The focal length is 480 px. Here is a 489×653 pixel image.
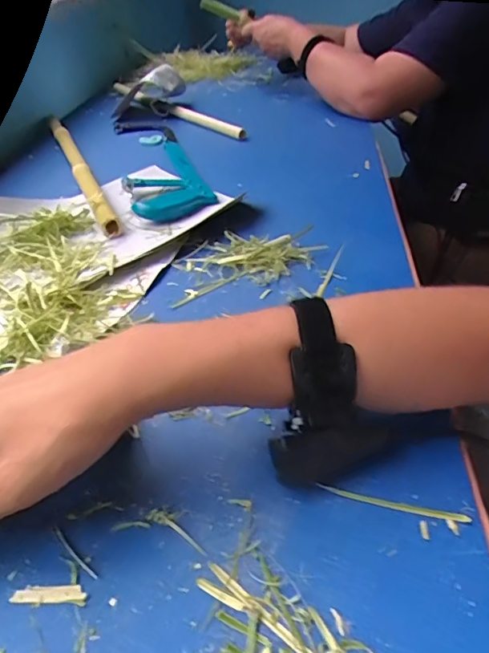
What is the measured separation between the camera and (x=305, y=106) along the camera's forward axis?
0.909m

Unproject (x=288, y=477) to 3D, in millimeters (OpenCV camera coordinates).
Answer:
(27, 93, 296)

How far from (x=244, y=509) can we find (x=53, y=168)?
64.1cm

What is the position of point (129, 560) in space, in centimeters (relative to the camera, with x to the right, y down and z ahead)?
(-6.4, 13.0, 26.6)

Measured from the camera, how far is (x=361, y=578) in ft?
0.841

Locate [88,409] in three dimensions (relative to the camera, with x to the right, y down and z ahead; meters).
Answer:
(-0.079, 0.042, 0.244)

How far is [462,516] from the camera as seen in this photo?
0.276 m

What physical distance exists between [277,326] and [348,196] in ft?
1.390

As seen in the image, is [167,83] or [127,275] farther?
[167,83]

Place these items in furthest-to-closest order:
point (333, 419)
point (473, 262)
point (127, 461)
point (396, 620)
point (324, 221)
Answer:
point (473, 262) > point (324, 221) > point (127, 461) > point (333, 419) > point (396, 620)

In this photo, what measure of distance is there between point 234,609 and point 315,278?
310 millimetres

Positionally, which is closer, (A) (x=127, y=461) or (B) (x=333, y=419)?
(B) (x=333, y=419)

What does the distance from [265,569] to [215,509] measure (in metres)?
0.047

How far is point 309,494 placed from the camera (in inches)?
11.50

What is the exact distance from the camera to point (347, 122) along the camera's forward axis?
83.2 cm

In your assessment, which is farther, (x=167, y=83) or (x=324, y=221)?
(x=167, y=83)

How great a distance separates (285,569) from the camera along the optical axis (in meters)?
0.258

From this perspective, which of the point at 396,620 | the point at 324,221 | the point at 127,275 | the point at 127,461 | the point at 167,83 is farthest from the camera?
the point at 167,83

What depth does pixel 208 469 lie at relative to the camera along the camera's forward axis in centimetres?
31.1

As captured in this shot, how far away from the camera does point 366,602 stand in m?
0.246

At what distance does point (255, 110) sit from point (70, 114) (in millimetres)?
373

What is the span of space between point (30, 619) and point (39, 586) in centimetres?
1.6

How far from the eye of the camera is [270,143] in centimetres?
82.8
